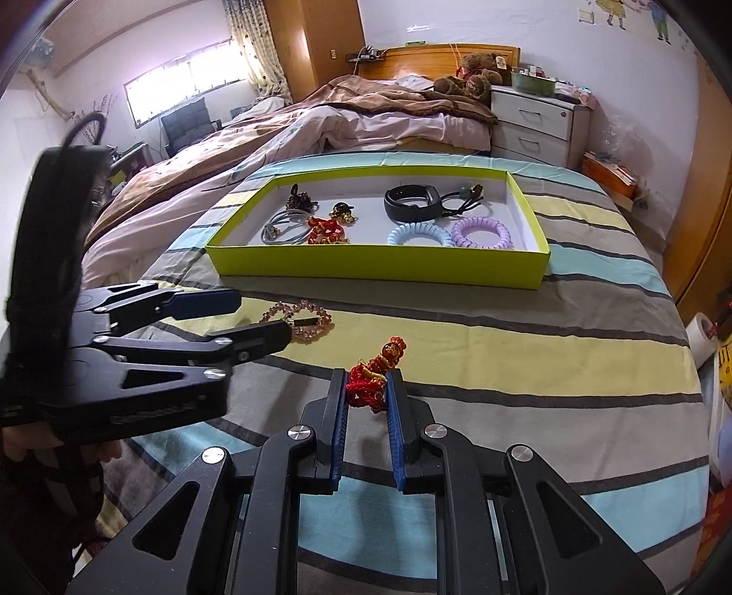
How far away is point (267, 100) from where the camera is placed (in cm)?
204.6

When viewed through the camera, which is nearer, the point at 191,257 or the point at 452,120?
the point at 191,257

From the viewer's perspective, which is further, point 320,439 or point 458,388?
point 458,388

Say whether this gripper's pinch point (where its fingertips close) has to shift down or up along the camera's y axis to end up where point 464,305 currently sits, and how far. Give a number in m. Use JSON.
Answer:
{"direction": "up", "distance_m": 0.038}

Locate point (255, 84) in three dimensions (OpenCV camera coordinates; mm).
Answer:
(-1079, -2220, 2002)

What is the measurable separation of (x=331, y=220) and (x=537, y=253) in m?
0.173

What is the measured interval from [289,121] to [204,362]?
5.005 ft

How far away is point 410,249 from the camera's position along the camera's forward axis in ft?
0.582

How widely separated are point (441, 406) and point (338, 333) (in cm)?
8.0

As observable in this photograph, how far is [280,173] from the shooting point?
41.4 cm

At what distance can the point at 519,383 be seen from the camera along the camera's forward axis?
139 millimetres

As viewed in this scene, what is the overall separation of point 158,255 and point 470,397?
74.8 cm

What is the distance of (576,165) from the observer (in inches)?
35.30

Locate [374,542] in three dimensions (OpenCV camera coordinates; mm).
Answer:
(5, 107, 95)

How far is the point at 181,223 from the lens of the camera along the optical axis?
1.857ft

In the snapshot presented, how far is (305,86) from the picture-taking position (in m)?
1.893

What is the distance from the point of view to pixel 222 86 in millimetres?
1878

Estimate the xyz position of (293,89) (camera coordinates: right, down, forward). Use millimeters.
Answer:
(-670, -2102, 2051)

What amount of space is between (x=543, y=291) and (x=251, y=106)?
3055mm

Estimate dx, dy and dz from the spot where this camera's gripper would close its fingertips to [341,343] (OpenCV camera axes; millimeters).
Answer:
(-15, -14, 48)

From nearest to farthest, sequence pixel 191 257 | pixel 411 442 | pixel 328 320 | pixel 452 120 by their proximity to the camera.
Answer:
pixel 411 442 → pixel 328 320 → pixel 191 257 → pixel 452 120

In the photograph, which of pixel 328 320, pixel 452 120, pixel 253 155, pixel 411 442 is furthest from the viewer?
pixel 452 120

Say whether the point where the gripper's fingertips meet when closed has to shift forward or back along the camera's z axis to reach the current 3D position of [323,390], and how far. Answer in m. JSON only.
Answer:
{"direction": "forward", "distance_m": 0.027}

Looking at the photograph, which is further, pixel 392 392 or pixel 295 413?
pixel 295 413

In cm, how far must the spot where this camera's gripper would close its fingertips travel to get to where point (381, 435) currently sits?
3.0

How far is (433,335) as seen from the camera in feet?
0.559

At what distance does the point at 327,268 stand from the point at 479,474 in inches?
6.93
